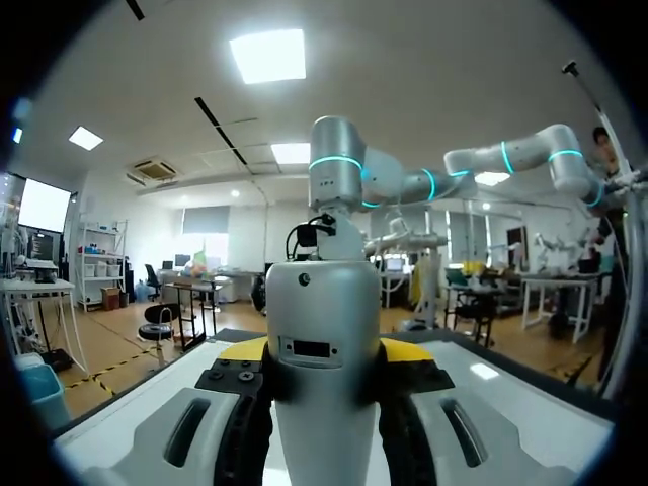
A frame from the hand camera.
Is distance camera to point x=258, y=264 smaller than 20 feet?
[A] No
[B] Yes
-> [B] Yes
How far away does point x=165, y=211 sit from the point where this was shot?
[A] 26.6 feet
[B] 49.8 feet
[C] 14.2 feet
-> [C] 14.2 feet
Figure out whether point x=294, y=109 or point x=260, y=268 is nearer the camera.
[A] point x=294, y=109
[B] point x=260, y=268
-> [A] point x=294, y=109
